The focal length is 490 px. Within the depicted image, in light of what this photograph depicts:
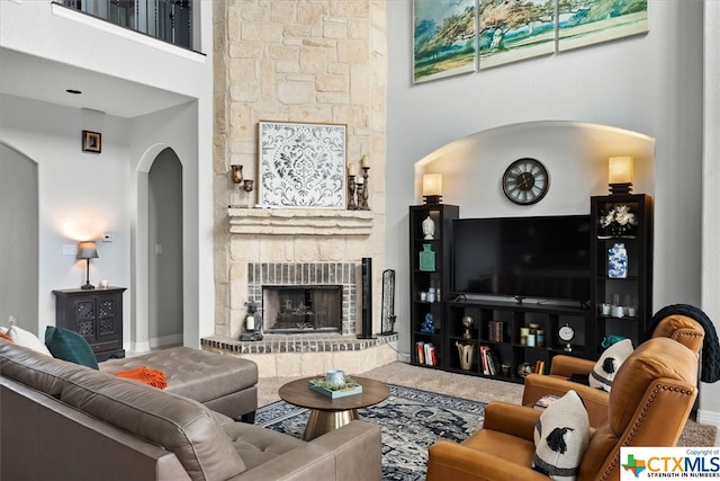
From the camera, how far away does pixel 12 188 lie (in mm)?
5633

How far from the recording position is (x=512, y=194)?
4930mm

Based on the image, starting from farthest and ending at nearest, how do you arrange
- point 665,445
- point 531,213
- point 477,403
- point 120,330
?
1. point 120,330
2. point 531,213
3. point 477,403
4. point 665,445

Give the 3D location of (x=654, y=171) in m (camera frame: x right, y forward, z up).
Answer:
(2.44, 4.11, 0.57)

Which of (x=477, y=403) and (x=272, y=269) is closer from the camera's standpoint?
(x=477, y=403)

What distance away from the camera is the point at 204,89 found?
535cm

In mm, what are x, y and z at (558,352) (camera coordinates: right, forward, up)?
(1807, 4504, -1014)

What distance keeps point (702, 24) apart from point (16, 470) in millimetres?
5192

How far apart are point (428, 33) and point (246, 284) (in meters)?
3.33

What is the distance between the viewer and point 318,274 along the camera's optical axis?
537cm

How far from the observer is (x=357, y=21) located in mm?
5379

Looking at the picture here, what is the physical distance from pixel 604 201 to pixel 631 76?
107 cm

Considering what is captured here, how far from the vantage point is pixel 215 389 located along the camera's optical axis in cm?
327

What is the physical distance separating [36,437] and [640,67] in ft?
15.6

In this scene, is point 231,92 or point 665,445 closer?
point 665,445

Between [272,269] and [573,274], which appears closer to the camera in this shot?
[573,274]

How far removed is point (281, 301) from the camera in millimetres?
5539

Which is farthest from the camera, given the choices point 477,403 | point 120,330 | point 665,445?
point 120,330

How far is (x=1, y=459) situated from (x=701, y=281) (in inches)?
178

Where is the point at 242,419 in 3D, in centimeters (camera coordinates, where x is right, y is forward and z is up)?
(-85, 356, -129)

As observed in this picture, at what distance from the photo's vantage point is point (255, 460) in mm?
2027

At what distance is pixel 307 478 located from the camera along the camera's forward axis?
1.69 metres

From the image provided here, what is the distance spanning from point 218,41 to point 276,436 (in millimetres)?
4526
